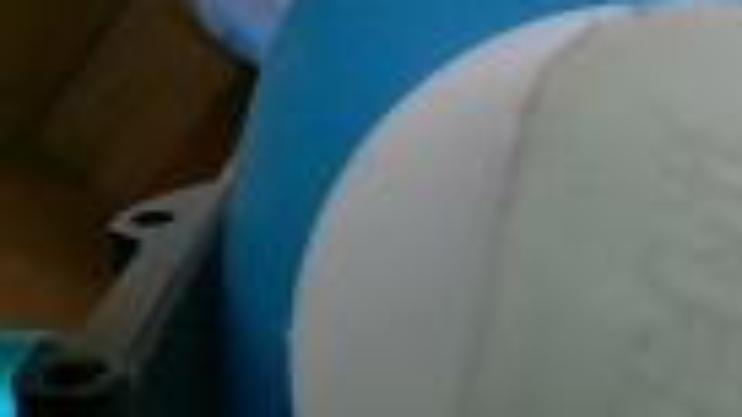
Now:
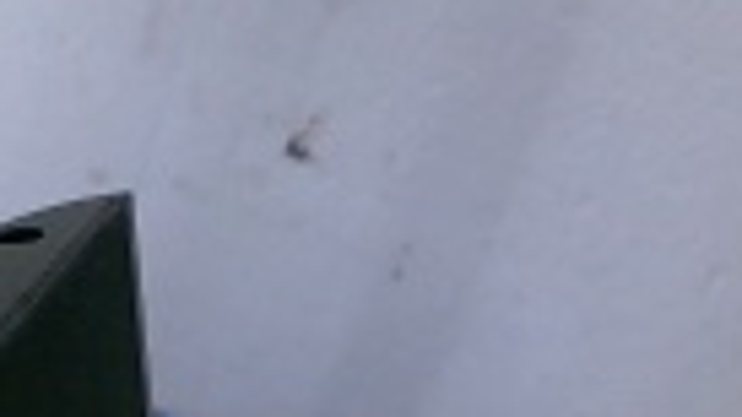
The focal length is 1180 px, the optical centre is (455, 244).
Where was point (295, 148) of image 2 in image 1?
out of view
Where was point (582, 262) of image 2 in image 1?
out of view
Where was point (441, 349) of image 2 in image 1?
hidden
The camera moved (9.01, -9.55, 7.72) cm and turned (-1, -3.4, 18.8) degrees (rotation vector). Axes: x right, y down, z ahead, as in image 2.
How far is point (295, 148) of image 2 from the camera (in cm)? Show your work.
Same point in image 1: out of view, so can't triangulate
Estimated depth: about 31.8 cm
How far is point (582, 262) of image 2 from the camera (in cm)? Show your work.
Same point in image 1: out of view, so can't triangulate
Estimated depth: about 31.4 cm
